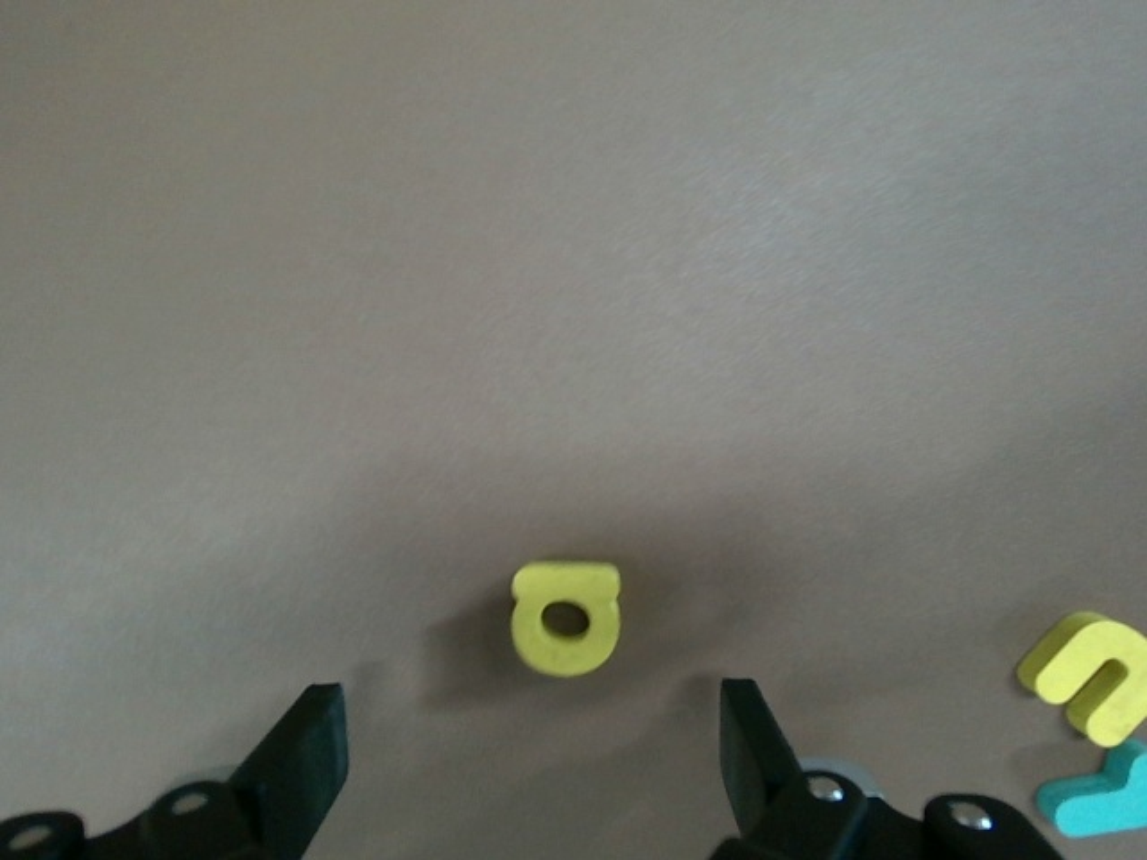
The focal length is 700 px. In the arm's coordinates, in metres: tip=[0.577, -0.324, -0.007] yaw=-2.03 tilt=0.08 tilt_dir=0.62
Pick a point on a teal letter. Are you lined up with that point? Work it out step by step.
Teal letter: at (1104, 801)
Spot straight below the gripper: (536, 697)
Offset right in the picture ≈ 0.125 m
Offset up in the picture ≈ -0.018 m
Picture right, in the arm's axes = (cos(yaw), sin(yaw)) = (cos(-2.03), sin(-2.03)) = (-0.443, -0.896)
Picture up, in the arm's axes = (-sin(yaw), cos(yaw)) = (0.896, -0.443)
Move = offset right × picture right + offset up × picture up = 0.125 × (-0.443, -0.896) + (-0.018) × (0.896, -0.443) = (-0.072, -0.104) m
New position = tip + move = (0.577, -0.324) + (-0.072, -0.104) = (0.505, -0.428) m
Length of the move = √((-0.072)² + (-0.104)²) = 0.126 m
Lined up (within 0.02 m)? 0.126 ≥ 0.02, so no
